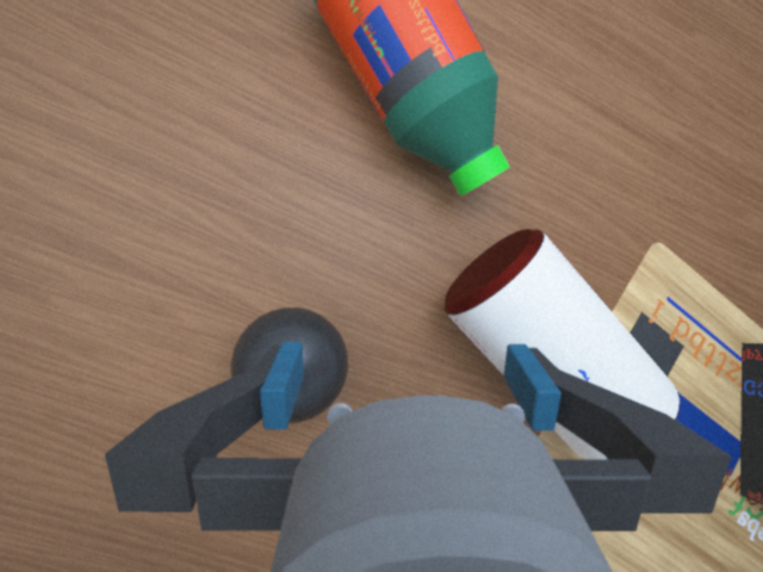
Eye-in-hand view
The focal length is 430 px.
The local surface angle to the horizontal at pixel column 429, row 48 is 15 degrees.
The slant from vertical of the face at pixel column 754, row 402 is 0 degrees.
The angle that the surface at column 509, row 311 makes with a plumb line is 57 degrees.
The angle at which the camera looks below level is 78 degrees.
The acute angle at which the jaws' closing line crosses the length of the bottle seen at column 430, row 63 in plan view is 58 degrees.
